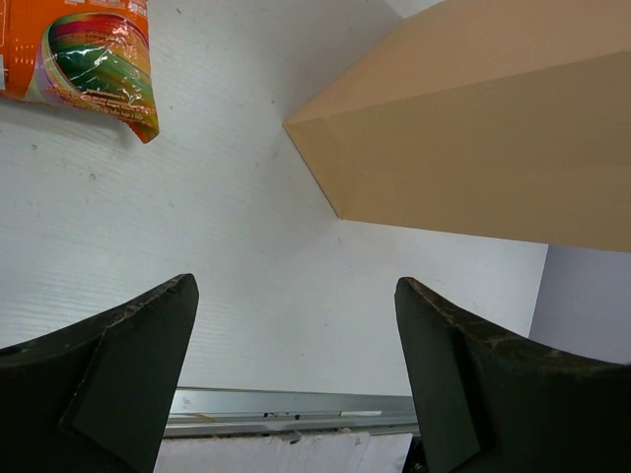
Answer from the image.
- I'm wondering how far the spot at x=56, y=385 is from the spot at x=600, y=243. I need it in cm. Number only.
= 25.7
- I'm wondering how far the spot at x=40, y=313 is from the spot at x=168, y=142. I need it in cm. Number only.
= 13.9
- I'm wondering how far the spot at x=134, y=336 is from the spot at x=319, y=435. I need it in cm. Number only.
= 35.6
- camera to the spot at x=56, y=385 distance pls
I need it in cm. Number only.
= 6.9
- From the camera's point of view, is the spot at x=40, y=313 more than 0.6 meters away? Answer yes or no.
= no
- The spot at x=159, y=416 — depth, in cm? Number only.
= 11.4
